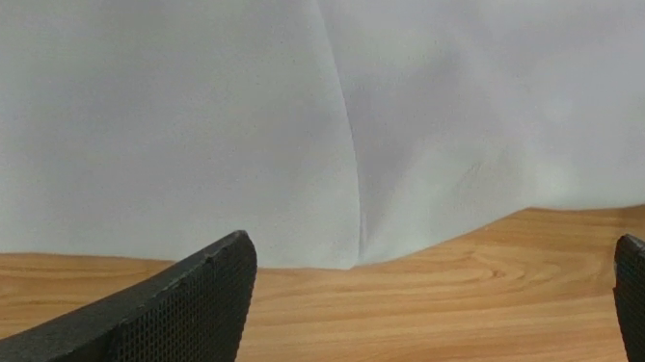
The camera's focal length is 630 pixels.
range to pixel column 460, row 33 ... 21.3 cm.
pixel column 5, row 225 depth beyond pixel column 123, row 321 ... 9.4 cm.
sensor-to-pixel column 485, row 304 distance ... 26.1 cm.
range to pixel column 54, row 174 ... 19.0 cm.
